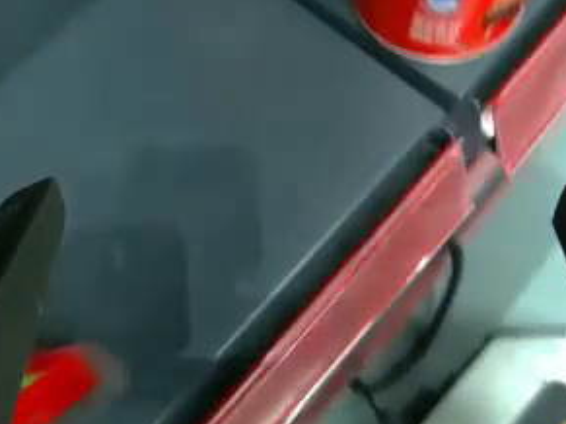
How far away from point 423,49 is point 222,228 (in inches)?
3.94

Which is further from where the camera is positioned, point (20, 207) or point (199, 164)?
point (199, 164)

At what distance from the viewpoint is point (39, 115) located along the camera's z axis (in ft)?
0.791

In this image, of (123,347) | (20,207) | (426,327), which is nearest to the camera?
(20,207)

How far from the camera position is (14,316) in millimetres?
100

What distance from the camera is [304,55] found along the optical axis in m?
0.249

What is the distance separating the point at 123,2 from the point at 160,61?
31 mm

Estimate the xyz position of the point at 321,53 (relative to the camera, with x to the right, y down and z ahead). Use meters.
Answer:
(0.014, -0.060, 0.249)

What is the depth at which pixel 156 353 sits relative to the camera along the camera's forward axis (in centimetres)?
21.2

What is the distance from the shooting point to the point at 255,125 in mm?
239

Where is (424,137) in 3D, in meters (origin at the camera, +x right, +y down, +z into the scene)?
(0.051, -0.027, 0.237)

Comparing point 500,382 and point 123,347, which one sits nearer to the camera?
point 123,347

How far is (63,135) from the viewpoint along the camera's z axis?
23.8 centimetres

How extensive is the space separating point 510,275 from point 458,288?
10.0 centimetres

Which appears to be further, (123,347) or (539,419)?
(539,419)

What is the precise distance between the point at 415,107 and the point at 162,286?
112mm

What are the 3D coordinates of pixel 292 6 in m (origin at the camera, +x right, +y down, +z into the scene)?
(0.003, -0.080, 0.256)

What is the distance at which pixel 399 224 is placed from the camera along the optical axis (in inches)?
9.10

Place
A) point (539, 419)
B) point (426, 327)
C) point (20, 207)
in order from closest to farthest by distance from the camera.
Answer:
point (20, 207)
point (539, 419)
point (426, 327)

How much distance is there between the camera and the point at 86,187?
0.759 ft

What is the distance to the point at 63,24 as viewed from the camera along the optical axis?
0.834 ft

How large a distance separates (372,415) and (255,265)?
94.4 cm
